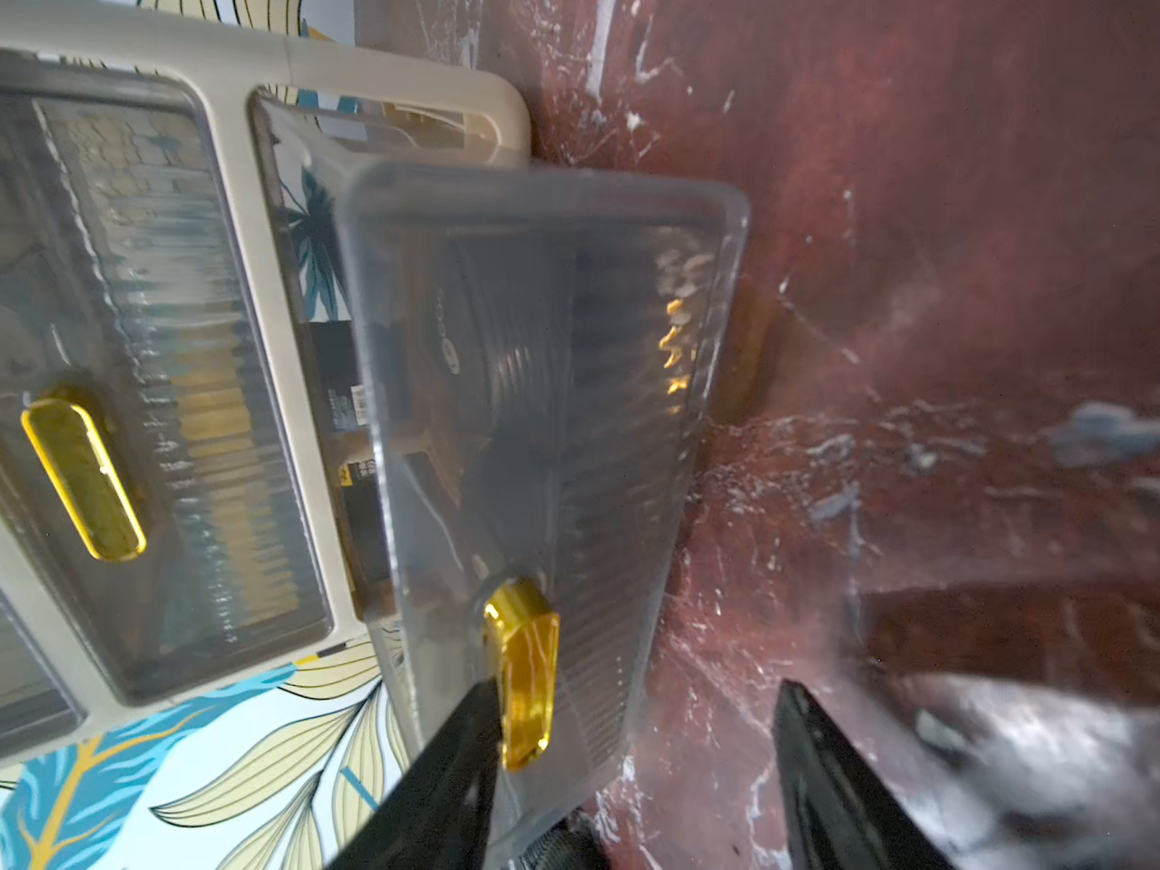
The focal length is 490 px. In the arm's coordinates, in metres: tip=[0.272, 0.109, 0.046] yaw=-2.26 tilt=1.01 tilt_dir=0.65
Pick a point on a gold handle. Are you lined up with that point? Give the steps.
Gold handle: pixel (522, 623)
Going straight down, the gripper lands at: (771, 635)
Error right in the image ≈ -0.010 m
Error up in the image ≈ 0.017 m
Image right, in the arm's axes = (cos(yaw), sin(yaw)) = (cos(-2.26), sin(-2.26)) = (-0.636, -0.772)
Image up, in the arm's axes = (-sin(yaw), cos(yaw)) = (0.772, -0.636)
Move = error right × image right + error up × image up = -0.010 × (-0.636, -0.772) + 0.017 × (0.772, -0.636) = (0.019, -0.003) m
Goal = tip + move = (0.272, 0.109) + (0.019, -0.003) = (0.291, 0.106) m
Length of the move = √(0.019² + (-0.003)²) = 0.019 m
Lined up (within 0.02 m)? 0.019 < 0.02, so yes
